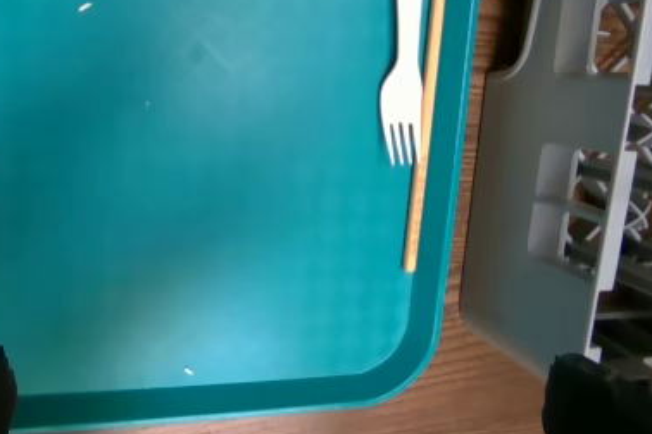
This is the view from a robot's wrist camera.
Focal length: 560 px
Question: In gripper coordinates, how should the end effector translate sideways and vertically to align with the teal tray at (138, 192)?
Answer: 76 millimetres left, 67 millimetres down.

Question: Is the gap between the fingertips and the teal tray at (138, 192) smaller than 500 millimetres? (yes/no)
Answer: Yes.

